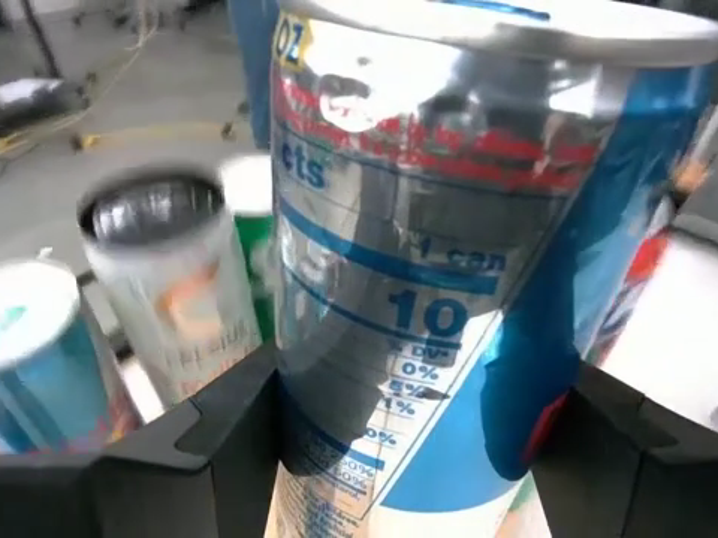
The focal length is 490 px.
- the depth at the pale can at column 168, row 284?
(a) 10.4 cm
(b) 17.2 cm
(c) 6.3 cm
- b
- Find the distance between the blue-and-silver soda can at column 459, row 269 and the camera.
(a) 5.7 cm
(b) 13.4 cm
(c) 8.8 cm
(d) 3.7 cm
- a
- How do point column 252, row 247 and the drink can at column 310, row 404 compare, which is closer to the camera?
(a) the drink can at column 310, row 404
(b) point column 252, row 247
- a
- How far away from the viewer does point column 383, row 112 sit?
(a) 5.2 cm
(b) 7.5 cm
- a
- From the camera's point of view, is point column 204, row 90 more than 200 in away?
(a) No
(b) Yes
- a
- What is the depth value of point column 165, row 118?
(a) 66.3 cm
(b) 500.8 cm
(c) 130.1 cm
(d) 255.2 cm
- d
